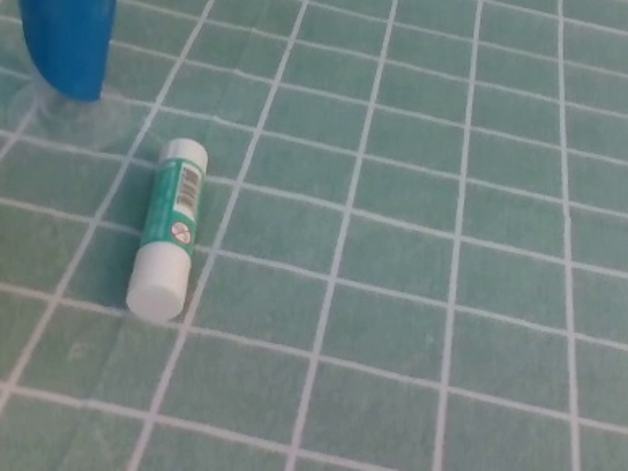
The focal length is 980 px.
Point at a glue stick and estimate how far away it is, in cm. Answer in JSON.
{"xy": [156, 294], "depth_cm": 35.4}
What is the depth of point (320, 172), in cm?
44.3
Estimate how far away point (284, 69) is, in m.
0.50
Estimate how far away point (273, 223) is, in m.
0.41
